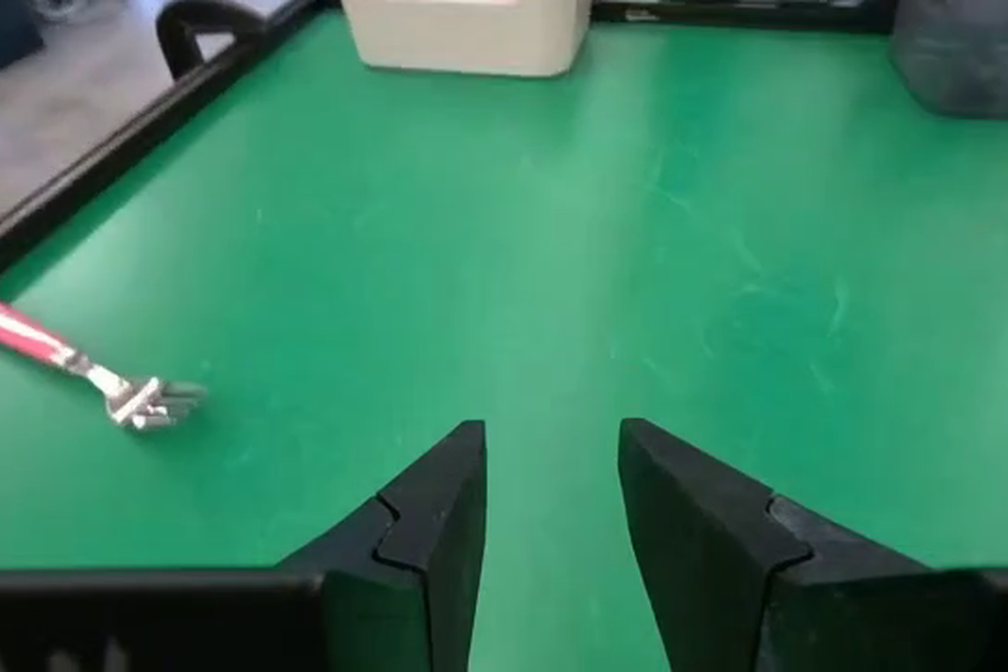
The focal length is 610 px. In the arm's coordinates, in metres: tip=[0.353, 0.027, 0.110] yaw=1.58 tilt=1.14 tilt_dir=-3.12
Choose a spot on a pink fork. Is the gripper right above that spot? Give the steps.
Pink fork: pixel (62, 355)
Going straight down, the gripper lands at: (541, 657)
Offset right in the picture ~ -0.216 m
Offset up in the picture ~ 0.127 m
Picture right, in the arm's axes = (cos(yaw), sin(yaw)) = (cos(1.58), sin(1.58)) = (-0.009, 1.000)
Picture up, in the arm's axes = (-sin(yaw), cos(yaw)) = (-1.000, -0.009)
Move = offset right * picture right + offset up * picture up = -0.216 * (-0.009, 1.000) + 0.127 * (-1.000, -0.009) = (-0.125, -0.217) m
Goal = tip + move = (0.353, 0.027) + (-0.125, -0.217) = (0.228, -0.190) m
Distance to move = sqrt((-0.125)**2 + (-0.217)**2) = 0.250 m
Lined up (within 0.02 m)? 0.250 >= 0.02, so no
